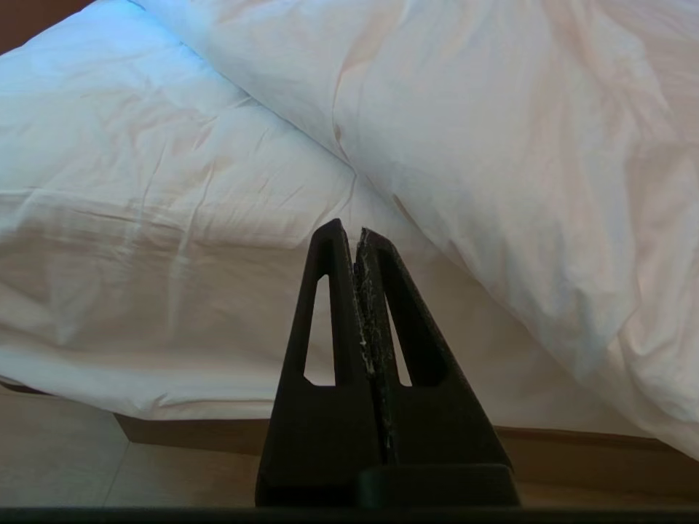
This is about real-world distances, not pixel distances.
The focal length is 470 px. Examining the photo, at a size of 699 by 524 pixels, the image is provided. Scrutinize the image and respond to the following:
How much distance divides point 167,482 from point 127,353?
0.348m

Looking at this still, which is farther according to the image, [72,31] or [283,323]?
[72,31]

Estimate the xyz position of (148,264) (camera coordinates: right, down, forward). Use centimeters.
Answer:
(-18.8, 0.2, 42.8)

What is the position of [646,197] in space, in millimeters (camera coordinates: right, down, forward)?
(183, -40, 301)

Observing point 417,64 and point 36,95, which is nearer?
point 417,64

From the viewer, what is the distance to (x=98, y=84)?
1.706ft

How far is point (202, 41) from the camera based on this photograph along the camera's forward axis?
52.2 centimetres

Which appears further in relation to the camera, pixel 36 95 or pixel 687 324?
pixel 36 95

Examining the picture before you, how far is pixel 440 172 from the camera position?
0.319 m

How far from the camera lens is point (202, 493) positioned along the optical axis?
28.84 inches

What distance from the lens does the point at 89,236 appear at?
1.381ft

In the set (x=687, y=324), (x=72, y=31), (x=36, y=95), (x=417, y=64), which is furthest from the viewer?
(x=72, y=31)

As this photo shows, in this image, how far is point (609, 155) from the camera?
0.300m

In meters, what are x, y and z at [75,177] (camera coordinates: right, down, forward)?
(-0.252, -0.078, 0.418)

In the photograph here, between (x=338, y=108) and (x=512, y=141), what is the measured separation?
14.0cm

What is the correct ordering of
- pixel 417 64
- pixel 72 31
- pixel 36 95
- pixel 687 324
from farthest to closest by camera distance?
pixel 72 31 → pixel 36 95 → pixel 417 64 → pixel 687 324

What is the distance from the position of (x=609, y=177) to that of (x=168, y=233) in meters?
0.337

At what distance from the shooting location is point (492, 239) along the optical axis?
11.94 inches

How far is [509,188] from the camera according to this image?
0.299 m

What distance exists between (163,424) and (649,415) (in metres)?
0.658

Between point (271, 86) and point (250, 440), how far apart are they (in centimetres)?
54.5

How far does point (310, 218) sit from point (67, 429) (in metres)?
0.691

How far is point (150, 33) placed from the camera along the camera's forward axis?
0.645 metres
